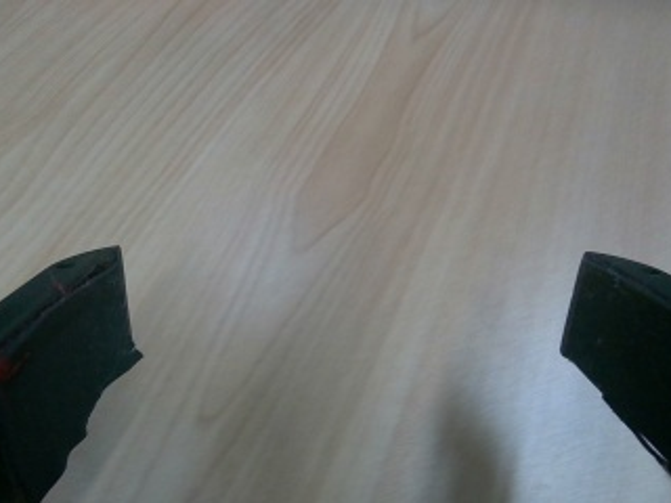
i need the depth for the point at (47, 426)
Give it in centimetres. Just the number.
6.2
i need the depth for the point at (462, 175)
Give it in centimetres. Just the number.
16.5
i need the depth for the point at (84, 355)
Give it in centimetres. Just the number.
7.2
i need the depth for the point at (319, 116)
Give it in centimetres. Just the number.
18.4
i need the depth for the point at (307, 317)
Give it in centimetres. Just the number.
13.5
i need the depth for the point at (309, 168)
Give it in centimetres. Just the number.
16.8
